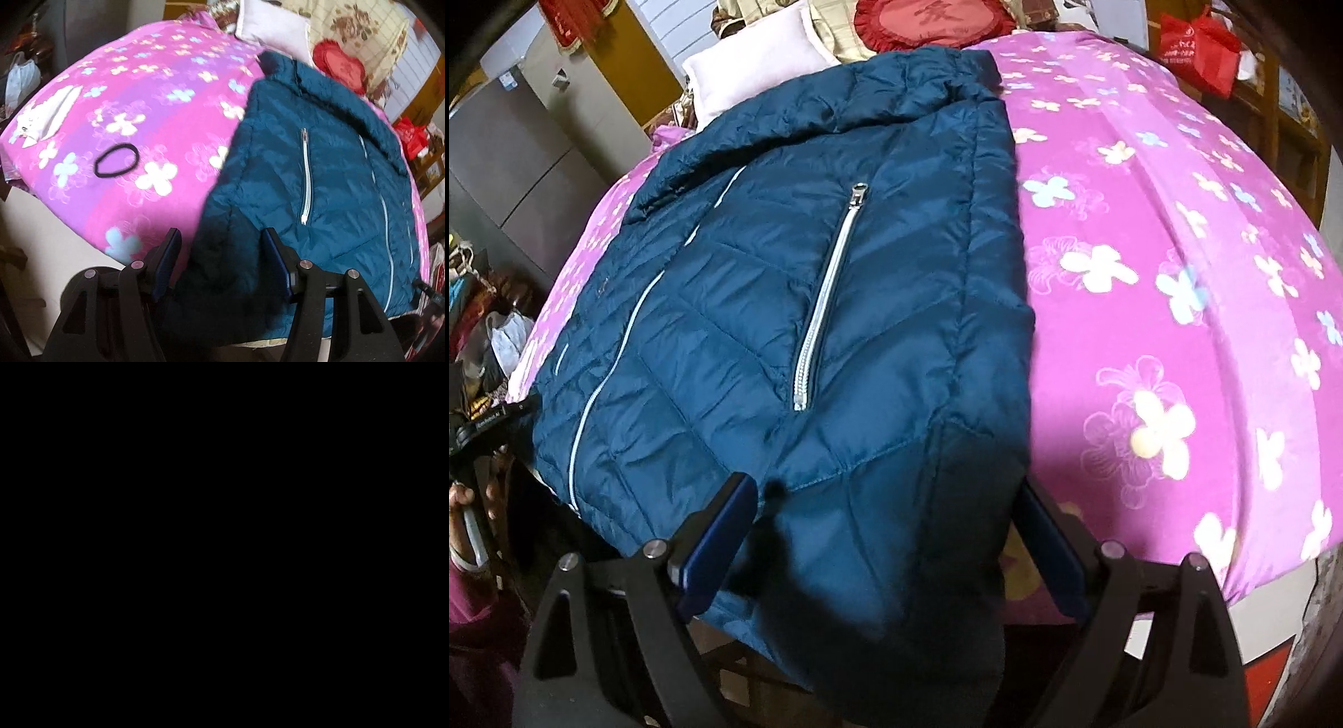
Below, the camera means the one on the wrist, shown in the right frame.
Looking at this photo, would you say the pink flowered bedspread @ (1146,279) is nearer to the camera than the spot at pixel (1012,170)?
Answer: yes
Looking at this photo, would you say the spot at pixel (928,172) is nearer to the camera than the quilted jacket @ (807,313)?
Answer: no
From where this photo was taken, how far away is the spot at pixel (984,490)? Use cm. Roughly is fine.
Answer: 10 cm
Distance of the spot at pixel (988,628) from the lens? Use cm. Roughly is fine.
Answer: 8 cm
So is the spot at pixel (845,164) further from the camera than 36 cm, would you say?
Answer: no
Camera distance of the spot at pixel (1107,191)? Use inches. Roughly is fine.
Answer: 7 in
